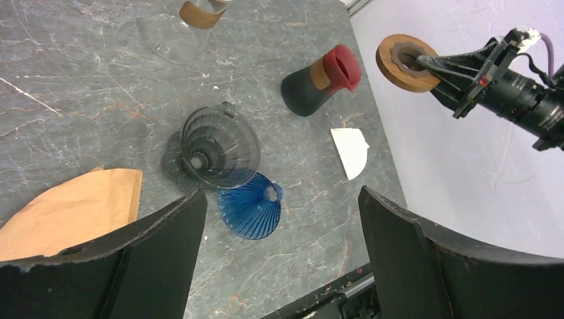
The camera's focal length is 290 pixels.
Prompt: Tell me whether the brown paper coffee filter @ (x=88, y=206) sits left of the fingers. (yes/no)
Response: Yes.

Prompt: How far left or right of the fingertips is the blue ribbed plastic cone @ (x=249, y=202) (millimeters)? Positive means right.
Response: -54

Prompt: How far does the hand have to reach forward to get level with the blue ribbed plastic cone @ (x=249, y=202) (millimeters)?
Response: 149

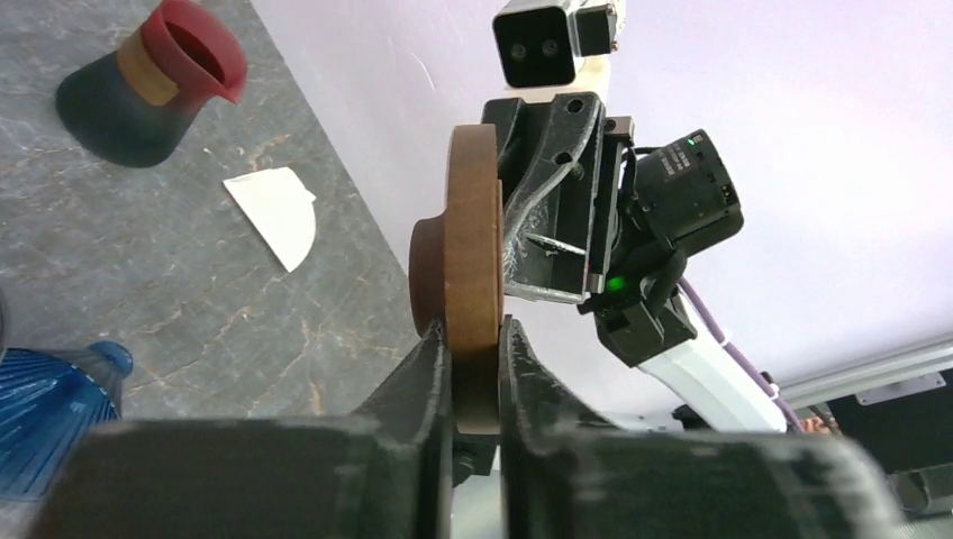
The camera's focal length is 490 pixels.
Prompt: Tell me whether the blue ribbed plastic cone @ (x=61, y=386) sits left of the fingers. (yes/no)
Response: Yes.

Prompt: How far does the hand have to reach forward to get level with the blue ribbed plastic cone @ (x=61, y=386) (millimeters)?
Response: 63

